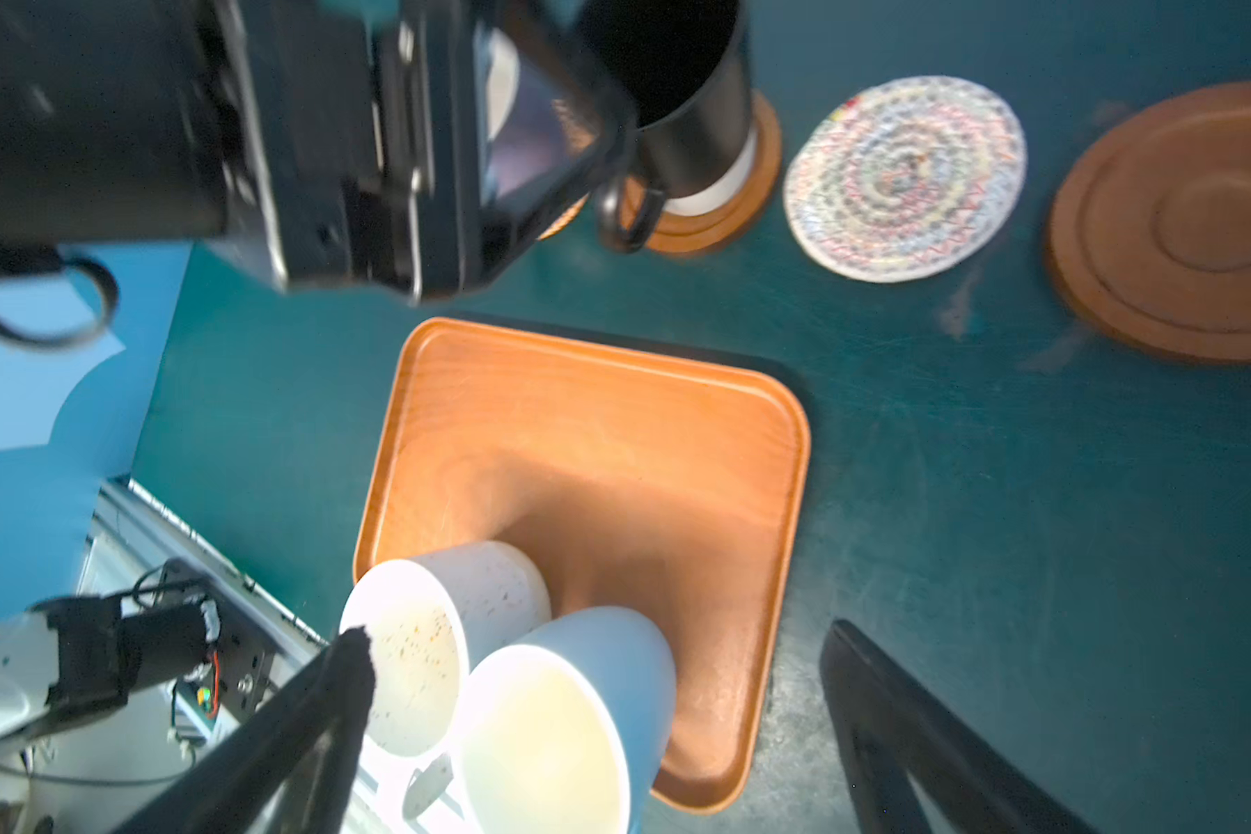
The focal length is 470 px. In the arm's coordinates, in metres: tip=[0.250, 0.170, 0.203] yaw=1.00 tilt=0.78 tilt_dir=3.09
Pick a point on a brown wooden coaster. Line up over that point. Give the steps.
Brown wooden coaster: pixel (731, 209)
Going straight down, the gripper lands at: (732, 542)
Offset right in the picture ≈ 0.011 m
Offset up in the picture ≈ 0.183 m
Picture right, in the arm's axes = (cos(yaw), sin(yaw)) = (cos(1.00), sin(1.00)) = (0.540, 0.841)
Picture up, in the arm's axes = (-sin(yaw), cos(yaw)) = (-0.841, 0.540)
Move = offset right × picture right + offset up × picture up = 0.011 × (0.540, 0.841) + 0.183 × (-0.841, 0.540) = (-0.148, 0.108) m
Target = tip + move = (0.250, 0.170) + (-0.148, 0.108) = (0.102, 0.278) m
Distance to move = √((-0.148)² + 0.108²) = 0.183 m
Lined up before the move (within 0.02 m)? 0.183 ≥ 0.02, so no
